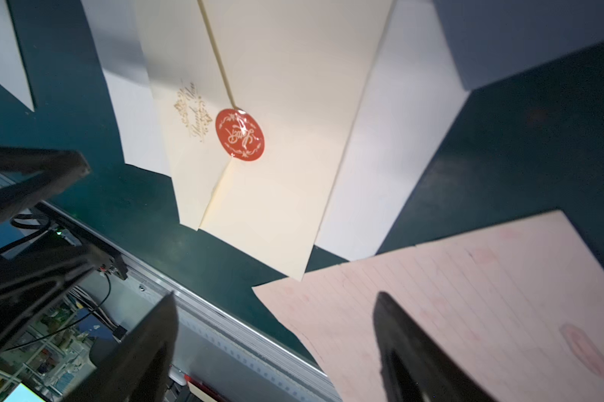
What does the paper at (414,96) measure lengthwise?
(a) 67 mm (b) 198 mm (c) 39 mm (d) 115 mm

(d)

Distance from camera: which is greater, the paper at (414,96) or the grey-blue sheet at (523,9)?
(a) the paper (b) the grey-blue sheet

(a)

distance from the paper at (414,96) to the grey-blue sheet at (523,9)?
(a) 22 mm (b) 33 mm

(b)

